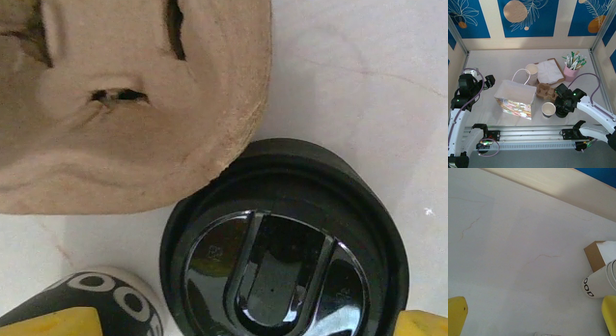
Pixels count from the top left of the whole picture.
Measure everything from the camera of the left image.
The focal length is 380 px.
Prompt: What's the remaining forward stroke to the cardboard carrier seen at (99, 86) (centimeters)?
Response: 6

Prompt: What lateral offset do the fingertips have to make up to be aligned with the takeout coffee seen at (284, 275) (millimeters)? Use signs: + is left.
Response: -11

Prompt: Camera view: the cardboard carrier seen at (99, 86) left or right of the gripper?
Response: left

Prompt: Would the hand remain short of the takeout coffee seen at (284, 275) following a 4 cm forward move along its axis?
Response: no

